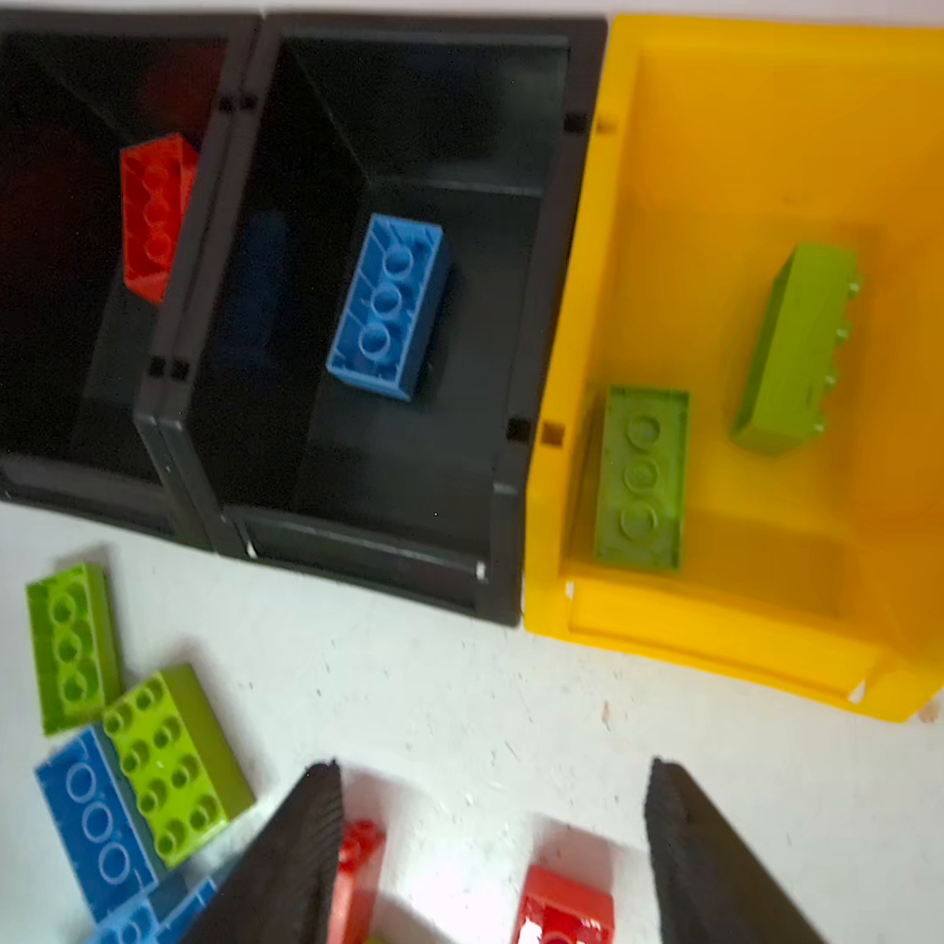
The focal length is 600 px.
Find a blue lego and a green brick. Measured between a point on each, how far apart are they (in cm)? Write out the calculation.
Blue lego: pixel (379, 344), depth ≈ 24.7 cm
Green brick: pixel (160, 721), depth ≈ 23.9 cm
Offset in the image plane ≈ 16.6 cm
Depth offset = 24.7 - 23.9 = 0.8 cm
Total distance = √(offset in the image plane² + depth offset²) = √(16.6² + 0.8²) = 16.6 cm
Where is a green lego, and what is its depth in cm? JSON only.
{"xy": [793, 374], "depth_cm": 19.9}
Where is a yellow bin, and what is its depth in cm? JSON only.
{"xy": [882, 141], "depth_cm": 19.0}
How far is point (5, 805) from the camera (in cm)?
26.9
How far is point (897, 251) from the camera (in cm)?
21.3
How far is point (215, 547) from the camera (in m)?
0.228
